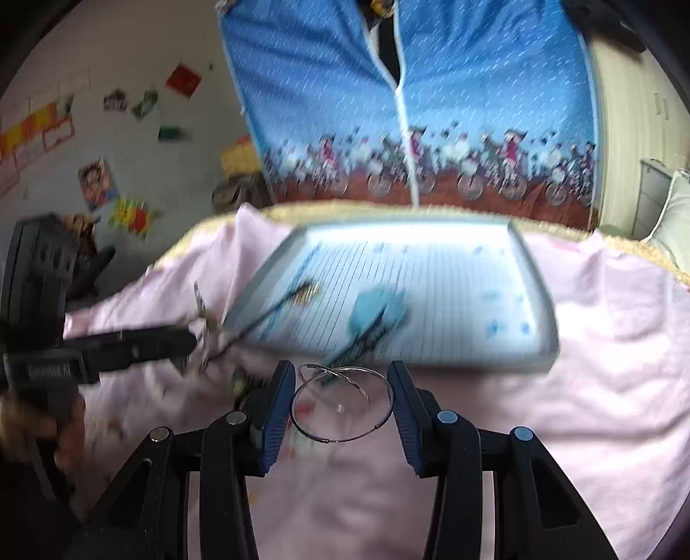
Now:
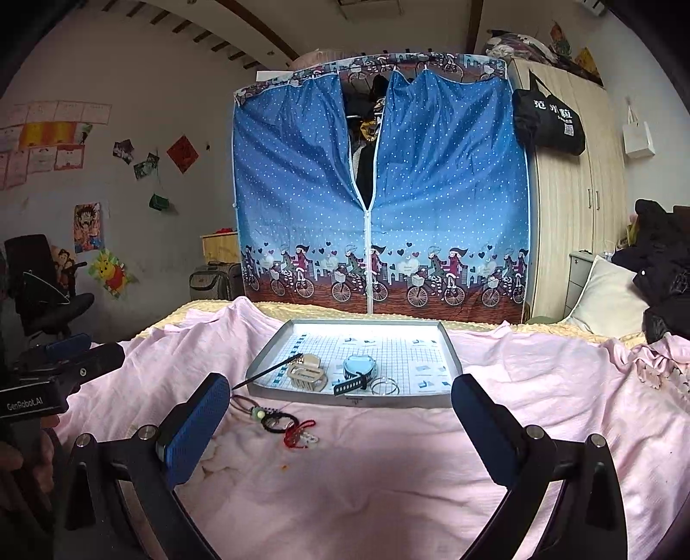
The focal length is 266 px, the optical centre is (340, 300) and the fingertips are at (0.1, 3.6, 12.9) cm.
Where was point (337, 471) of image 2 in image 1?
[341, 506]
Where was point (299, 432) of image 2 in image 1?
[287, 424]
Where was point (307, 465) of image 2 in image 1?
[288, 491]
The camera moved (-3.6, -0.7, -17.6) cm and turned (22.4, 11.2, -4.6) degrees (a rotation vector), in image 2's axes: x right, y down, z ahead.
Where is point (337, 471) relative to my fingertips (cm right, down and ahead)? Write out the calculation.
Match in image 1: (341, 506)
Lens distortion: too large to triangulate
Estimated depth ≈ 24.0 cm
Right of the camera ≈ -0.3 cm
Down from the camera ≈ 18.2 cm
Offset = (right, down, depth) − fingertips = (-0.3, 18.2, 24.0) − (0.1, 3.6, 12.9) = (-0.4, 14.6, 11.1) cm
Between the fingers? no
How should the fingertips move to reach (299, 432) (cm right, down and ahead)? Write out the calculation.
Match in image 1: (287, 424)
Lens distortion: noticeable, but triangulation still works here
With the camera's turn undone = (287, 424) rotated by (-22.4, -11.2, 4.6) degrees = (179, 599)
Parallax in y = 599 − 432 = 167 px
Pixels from centre = 599 − 300 = 299 px
Depth = (focal length × move down − pixels from centre × move ahead) / parallax = (266 × (-0.7) − 299 × (-17.6)) / 167 = (-186.2 − (-5262.4)) / 167 = 5076.2 / 167 = 30.4 cm
Right of the camera ≈ -5.2 cm
Down from the camera ≈ 16.8 cm
Offset = (right, down, depth) − fingertips = (-5.2, 16.8, 30.4) − (0.1, 3.6, 12.9) = (-5.3, 13.2, 17.5) cm
Between the fingers? no
